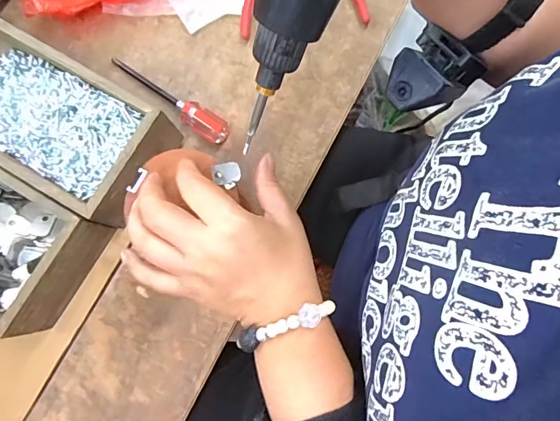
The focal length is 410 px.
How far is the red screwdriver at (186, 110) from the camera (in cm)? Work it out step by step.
Edges: (112, 58), (227, 139)
True size parallel to the image plane ≈ 13.5 cm
Size in the image = √((227 − 112)² + (139 − 58)²) = 141 px
Distance from the camera = focal length × true size ÷ size in the image = 410 × 13.5 ÷ 141 = 39.3 cm
